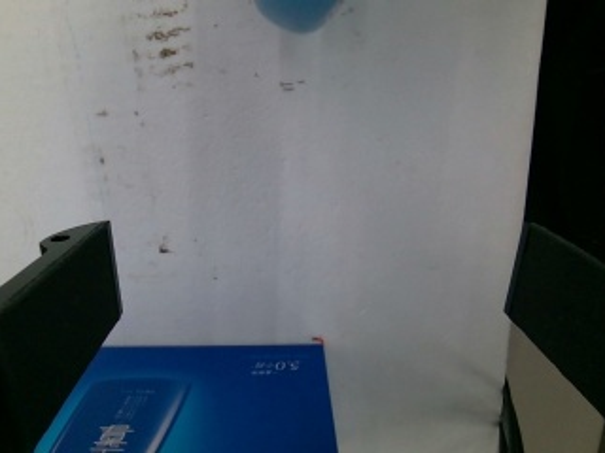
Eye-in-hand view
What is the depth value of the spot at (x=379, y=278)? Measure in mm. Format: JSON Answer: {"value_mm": 307}
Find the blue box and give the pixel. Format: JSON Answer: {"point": [197, 401]}
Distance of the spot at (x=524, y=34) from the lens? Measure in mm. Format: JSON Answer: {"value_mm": 267}
